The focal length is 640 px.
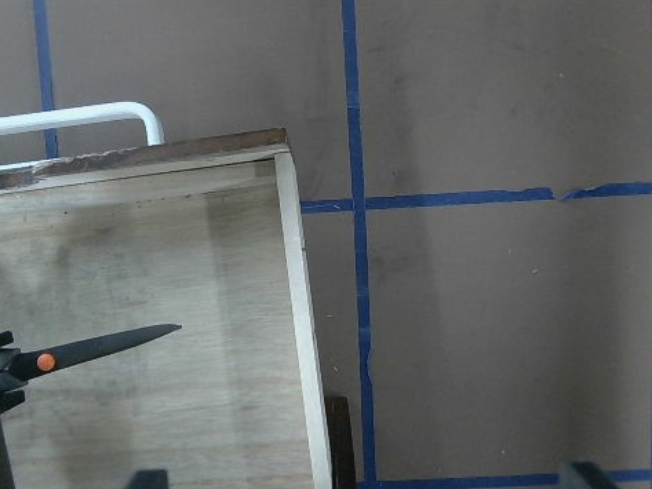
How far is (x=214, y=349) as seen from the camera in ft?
1.323

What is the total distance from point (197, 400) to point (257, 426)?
0.041m

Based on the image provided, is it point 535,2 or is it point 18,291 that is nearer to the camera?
point 18,291

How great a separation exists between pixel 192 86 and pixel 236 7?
0.070 m

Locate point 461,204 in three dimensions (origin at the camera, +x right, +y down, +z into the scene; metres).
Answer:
(0.108, -0.032, 0.512)

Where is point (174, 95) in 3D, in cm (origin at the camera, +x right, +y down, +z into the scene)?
(-12.1, -11.9, 50.5)

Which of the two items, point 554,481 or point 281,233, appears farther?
point 554,481

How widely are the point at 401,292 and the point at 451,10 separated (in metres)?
0.226

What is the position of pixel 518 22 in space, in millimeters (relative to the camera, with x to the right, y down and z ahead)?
(150, -173, 495)

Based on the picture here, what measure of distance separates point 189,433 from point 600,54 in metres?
0.413

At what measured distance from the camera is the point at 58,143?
51.1 centimetres

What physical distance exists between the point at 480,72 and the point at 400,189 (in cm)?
11.0

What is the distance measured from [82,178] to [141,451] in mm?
177

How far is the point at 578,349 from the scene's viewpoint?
52.4 cm

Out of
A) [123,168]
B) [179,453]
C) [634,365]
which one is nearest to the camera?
[123,168]

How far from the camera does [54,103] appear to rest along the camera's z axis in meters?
0.507

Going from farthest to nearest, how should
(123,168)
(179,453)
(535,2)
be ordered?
(535,2), (179,453), (123,168)

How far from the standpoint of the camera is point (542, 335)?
20.59 inches

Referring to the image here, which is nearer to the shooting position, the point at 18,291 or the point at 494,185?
the point at 18,291

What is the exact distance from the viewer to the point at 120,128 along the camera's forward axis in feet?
1.670

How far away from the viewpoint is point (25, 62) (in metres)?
0.503

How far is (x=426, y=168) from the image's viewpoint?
0.509 m

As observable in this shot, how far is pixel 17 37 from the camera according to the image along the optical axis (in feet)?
1.644
